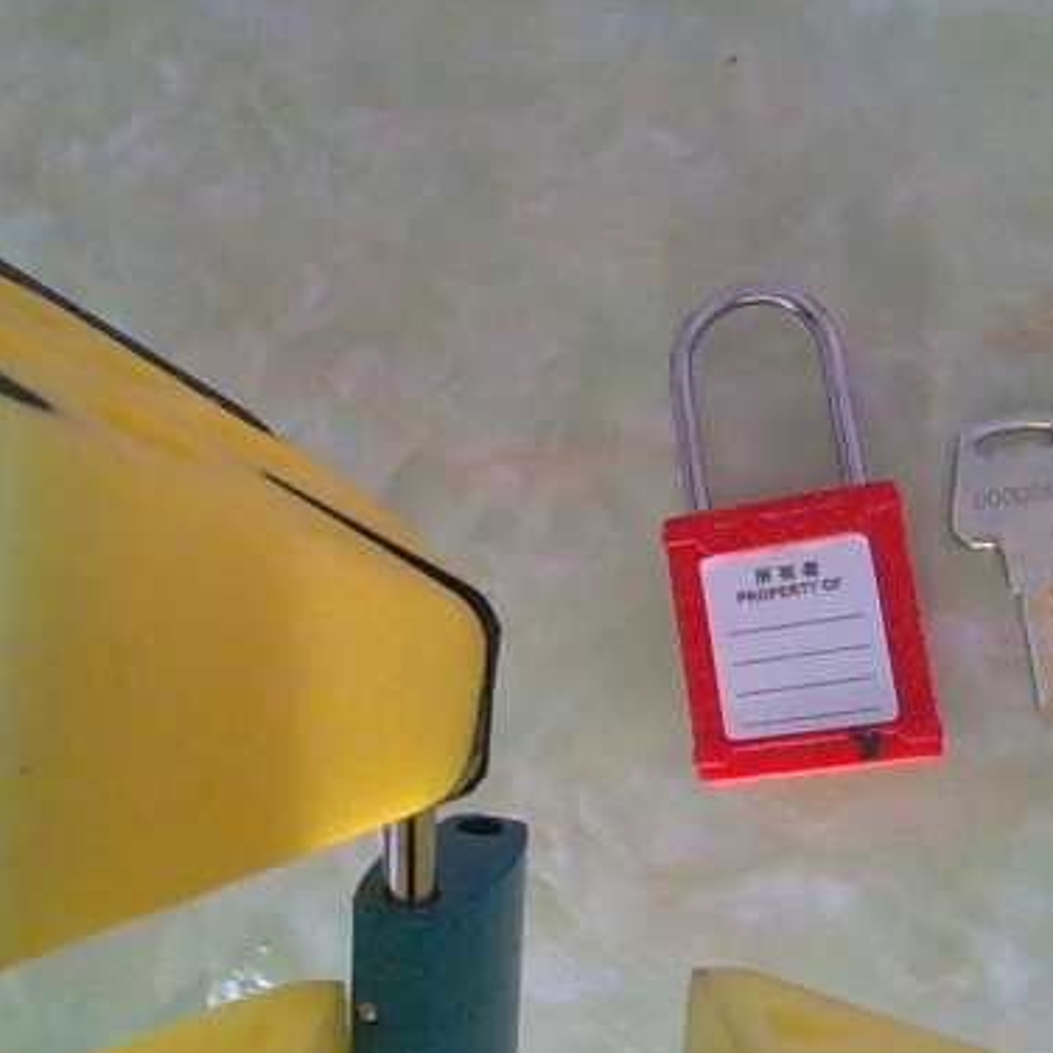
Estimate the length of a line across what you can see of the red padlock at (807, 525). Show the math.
True size: about 3.8 cm
Endpoints: (664, 546), (903, 512)
Size in pixels = sqrt((903 - 664)^2 + (546 - 512)^2) = 241 px
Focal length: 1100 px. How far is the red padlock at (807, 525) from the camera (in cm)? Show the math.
Distance from the camera = focal length * true size / size in pixels = 1100 * 3.8 / 241 = 17.3 cm
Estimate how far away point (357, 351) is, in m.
0.23
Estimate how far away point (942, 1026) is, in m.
0.18
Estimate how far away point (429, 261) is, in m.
0.23
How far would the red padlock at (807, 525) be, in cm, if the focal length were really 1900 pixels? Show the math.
Distance from the camera = focal length * true size / size in pixels = 1900 * 3.8 / 241 = 30.0 cm
